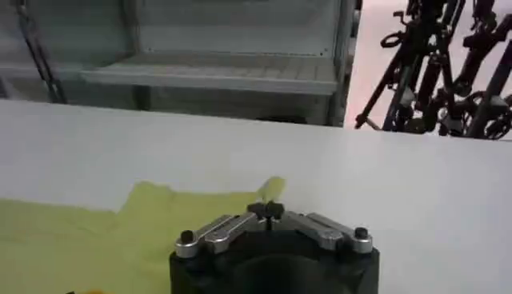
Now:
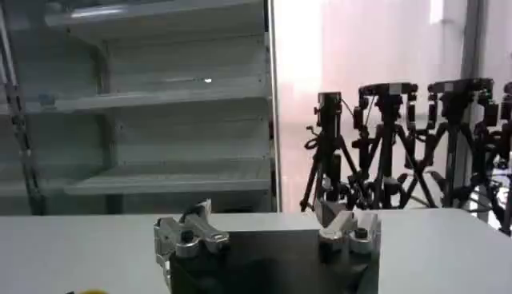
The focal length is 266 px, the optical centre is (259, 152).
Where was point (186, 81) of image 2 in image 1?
out of view
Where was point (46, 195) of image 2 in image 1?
[61, 79]
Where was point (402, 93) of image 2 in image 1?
out of view
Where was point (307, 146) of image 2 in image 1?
[384, 43]
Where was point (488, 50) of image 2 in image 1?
out of view
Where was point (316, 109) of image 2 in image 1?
out of view
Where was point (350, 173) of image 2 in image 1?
[442, 86]
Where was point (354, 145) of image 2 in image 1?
[465, 44]
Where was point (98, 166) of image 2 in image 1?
[120, 51]
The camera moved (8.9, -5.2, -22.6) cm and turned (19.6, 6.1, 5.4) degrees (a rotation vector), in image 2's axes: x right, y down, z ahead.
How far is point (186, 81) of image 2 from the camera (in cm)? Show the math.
Match in image 1: out of view, so can't triangulate
Estimated depth ≈ 140.7 cm
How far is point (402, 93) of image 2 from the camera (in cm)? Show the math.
Match in image 1: out of view, so can't triangulate
Estimated depth ≈ 112.1 cm
